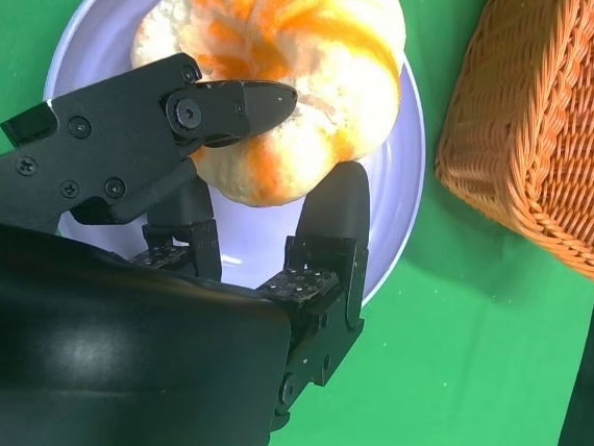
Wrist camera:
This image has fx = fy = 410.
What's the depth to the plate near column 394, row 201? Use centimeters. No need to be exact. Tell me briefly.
That's 25 centimetres.
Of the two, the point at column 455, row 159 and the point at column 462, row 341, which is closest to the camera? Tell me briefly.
The point at column 455, row 159, it seems.
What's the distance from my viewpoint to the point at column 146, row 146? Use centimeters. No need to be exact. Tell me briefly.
Roughly 10 centimetres from the viewpoint.
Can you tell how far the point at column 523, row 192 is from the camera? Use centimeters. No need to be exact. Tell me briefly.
About 21 centimetres.
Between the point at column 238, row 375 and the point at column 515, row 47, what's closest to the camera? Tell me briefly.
The point at column 238, row 375 is in front.
